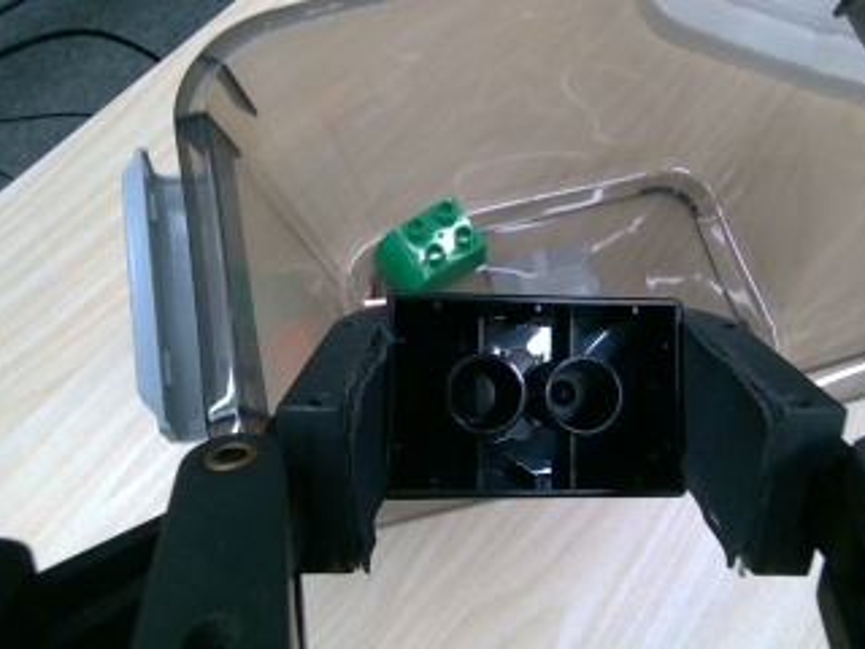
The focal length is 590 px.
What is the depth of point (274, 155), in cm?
21.9
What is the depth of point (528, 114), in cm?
26.3
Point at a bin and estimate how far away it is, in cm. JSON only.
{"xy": [223, 214], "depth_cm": 17.3}
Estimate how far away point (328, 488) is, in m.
0.072
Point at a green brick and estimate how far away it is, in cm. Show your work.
Pixel: (433, 244)
Endpoints: (388, 280), (471, 224)
Span in the image = √((471 − 388)² + (280 − 224)²) = 100 px
Real span ≈ 4.7 cm
Distance from the camera = focal length × real span / span in the image = 590 × 4.7 / 100 = 27.7 cm
